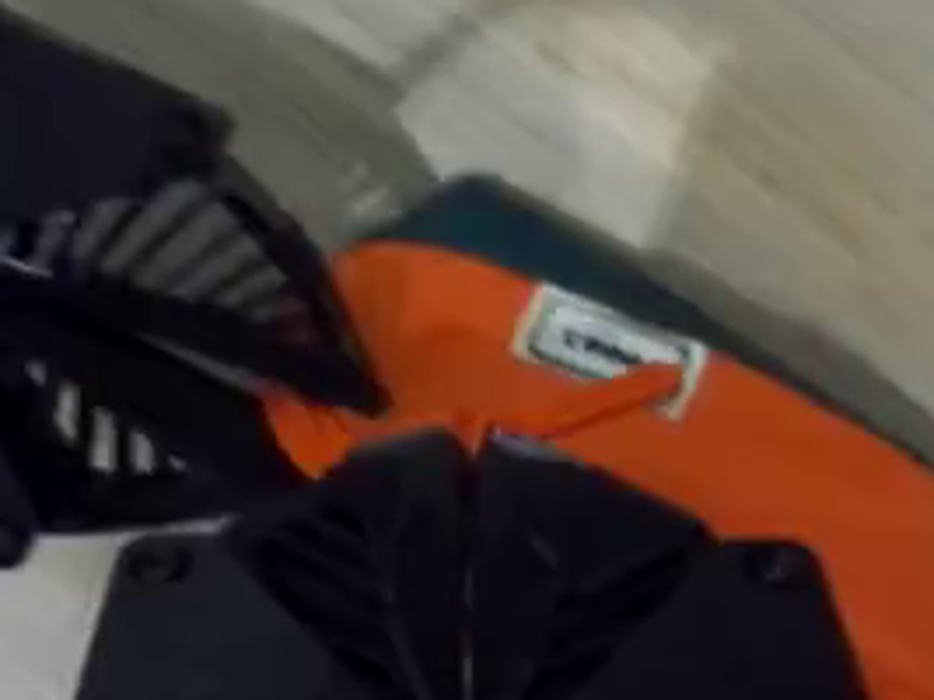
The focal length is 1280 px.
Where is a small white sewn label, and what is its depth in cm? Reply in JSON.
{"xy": [578, 337], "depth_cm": 26.1}
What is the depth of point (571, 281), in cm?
28.0
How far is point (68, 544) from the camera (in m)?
0.344
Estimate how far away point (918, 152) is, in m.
0.288
